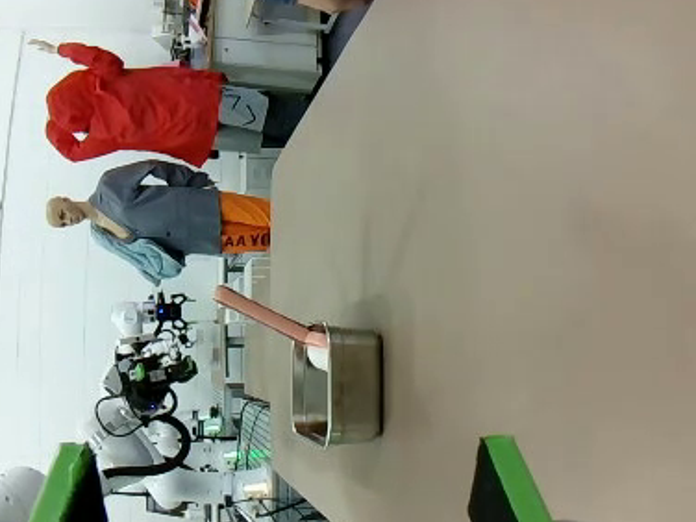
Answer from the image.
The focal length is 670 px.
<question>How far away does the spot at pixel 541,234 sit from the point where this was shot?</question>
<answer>38.7 centimetres</answer>
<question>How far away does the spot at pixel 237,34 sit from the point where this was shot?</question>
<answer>418.1 centimetres</answer>
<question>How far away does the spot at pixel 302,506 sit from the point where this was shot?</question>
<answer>208.0 centimetres</answer>
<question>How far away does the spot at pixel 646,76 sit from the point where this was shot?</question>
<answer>29.6 centimetres</answer>
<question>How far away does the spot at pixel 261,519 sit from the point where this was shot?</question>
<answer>207.2 centimetres</answer>
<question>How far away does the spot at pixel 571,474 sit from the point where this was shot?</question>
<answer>34.1 centimetres</answer>
